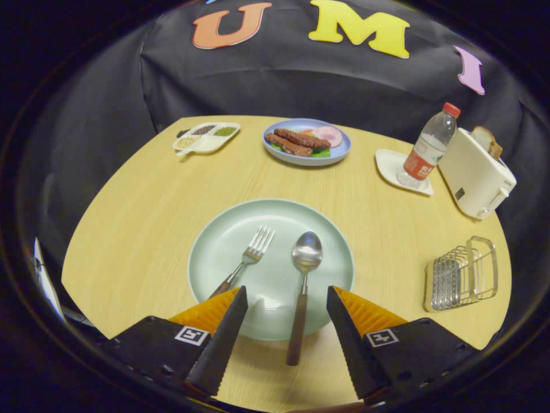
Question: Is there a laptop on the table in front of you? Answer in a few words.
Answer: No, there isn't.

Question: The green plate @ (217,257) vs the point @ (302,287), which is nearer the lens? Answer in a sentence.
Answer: The green plate @ (217,257) and the point @ (302,287) differ in depth, and the closer of them is the point @ (302,287).

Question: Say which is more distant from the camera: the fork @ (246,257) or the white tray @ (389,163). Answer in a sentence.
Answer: Of the pair the fork @ (246,257) and the white tray @ (389,163), the one farther out is the white tray.

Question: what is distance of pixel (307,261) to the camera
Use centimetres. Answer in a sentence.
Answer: From where the picture was taken, pixel (307,261) is about 21.4 centimeters away.

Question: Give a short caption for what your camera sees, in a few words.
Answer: Gripper over a table set for a meal

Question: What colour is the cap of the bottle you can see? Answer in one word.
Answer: Red

